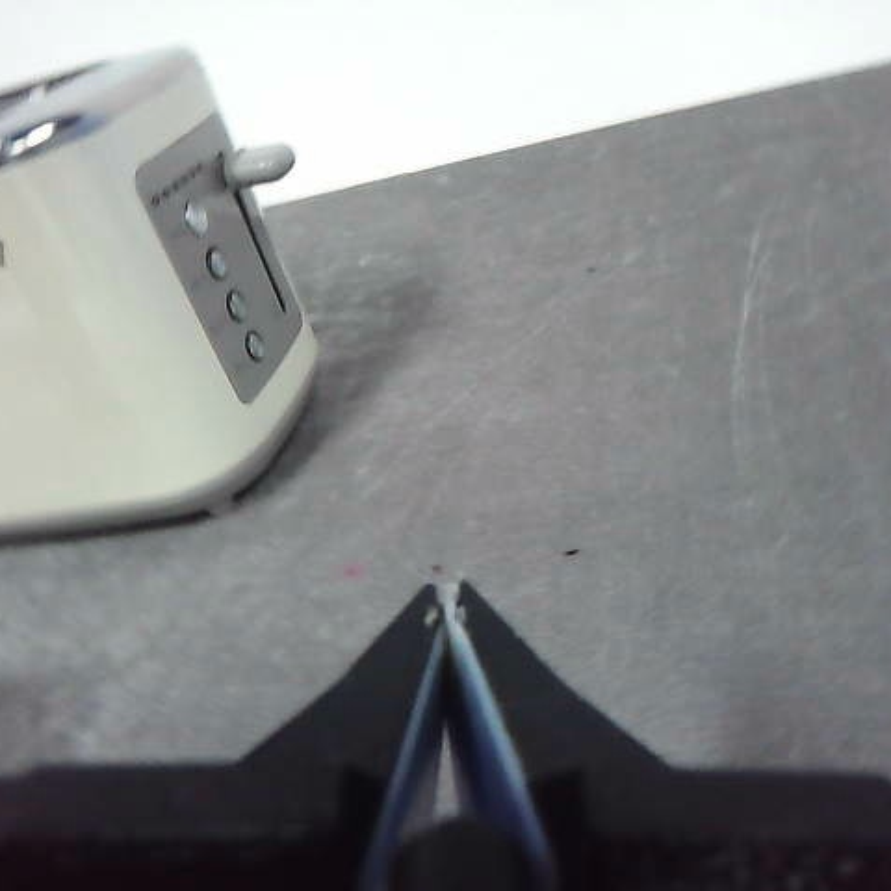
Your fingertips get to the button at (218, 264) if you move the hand 10.0 cm to the left, 1.2 cm up and 26.4 cm forward.
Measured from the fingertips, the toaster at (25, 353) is 27.6 cm away.
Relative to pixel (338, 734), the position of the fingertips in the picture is higher.
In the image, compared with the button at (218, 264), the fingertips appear lower.
